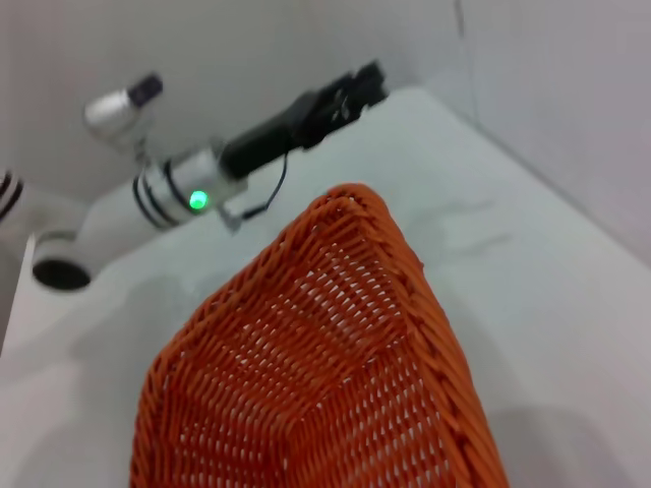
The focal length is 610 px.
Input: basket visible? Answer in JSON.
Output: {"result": true}
